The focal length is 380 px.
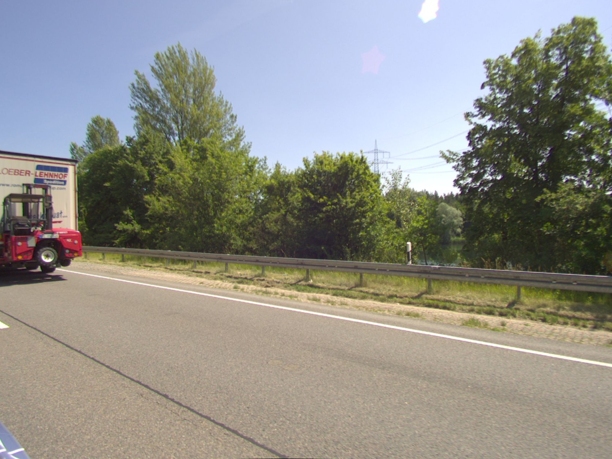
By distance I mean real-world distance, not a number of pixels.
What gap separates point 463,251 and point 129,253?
49.3 ft

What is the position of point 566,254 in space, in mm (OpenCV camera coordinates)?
(7733, 708, 11751)

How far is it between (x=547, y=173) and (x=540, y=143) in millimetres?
1127

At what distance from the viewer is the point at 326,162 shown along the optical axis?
711 inches

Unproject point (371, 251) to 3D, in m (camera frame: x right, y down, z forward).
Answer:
(2.70, 0.87, 15.89)

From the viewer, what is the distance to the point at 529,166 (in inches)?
608

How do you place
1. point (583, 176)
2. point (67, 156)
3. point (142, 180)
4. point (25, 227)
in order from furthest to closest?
point (142, 180) → point (583, 176) → point (67, 156) → point (25, 227)

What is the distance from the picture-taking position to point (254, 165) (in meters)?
23.6

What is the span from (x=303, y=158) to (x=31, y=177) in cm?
1125

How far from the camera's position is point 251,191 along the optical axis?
2069 cm

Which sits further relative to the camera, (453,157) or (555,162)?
(453,157)

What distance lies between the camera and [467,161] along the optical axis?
1654 centimetres

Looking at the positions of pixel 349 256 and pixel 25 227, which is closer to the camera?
pixel 25 227

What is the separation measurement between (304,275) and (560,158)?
9.80 m

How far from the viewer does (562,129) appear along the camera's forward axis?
13921 millimetres

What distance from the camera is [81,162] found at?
11.7 metres

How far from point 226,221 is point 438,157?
10791mm

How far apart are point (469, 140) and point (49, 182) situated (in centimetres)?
1510

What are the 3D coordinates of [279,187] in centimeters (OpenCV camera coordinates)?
(-151, -225, 2117)

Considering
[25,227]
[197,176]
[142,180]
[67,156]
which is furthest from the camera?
[142,180]

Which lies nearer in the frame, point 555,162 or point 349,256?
point 555,162

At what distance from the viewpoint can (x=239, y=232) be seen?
817 inches

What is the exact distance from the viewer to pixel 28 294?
9256mm
